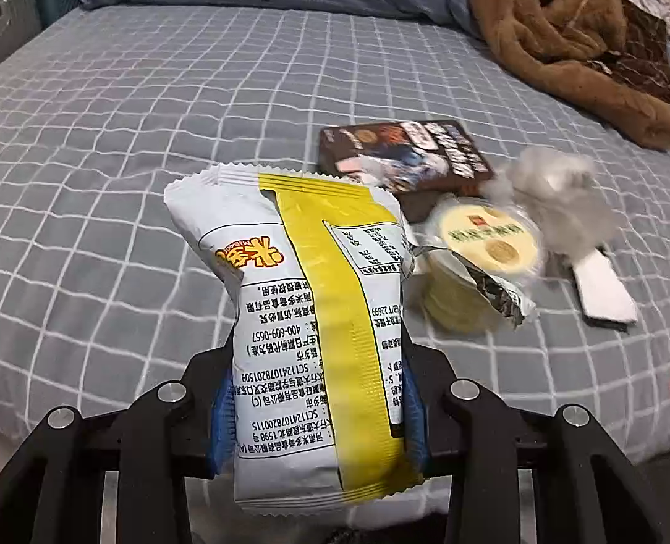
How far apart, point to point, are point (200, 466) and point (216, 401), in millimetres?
About 16 mm apart.
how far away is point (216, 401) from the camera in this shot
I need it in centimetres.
Roughly 7.7 cm.
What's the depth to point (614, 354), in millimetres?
Somewhere near 268 mm.
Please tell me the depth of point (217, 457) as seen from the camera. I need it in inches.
Somewhere near 2.7 in.
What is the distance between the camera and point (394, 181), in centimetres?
29.8 cm from the camera.
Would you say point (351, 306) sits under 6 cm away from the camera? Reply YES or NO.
NO
